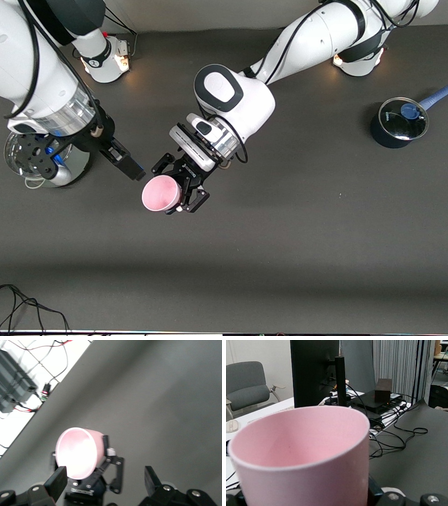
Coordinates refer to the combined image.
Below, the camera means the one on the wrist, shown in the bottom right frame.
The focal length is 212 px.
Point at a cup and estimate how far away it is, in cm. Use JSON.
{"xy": [303, 472], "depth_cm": 7.7}
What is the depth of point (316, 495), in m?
0.08
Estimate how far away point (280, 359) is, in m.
2.53
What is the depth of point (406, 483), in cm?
64.3
